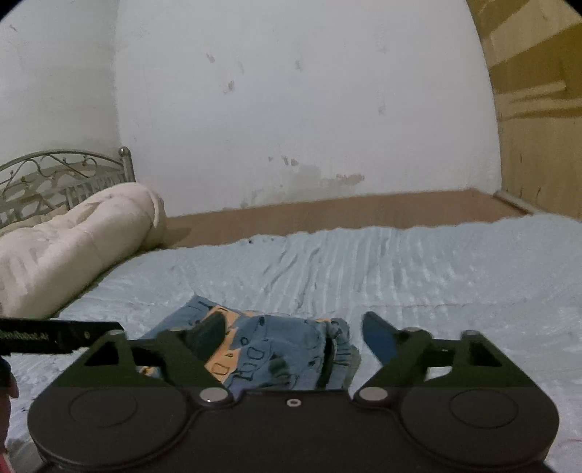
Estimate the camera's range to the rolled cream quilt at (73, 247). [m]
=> 0.51
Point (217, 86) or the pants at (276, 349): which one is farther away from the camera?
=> point (217, 86)
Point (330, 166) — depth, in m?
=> 1.33
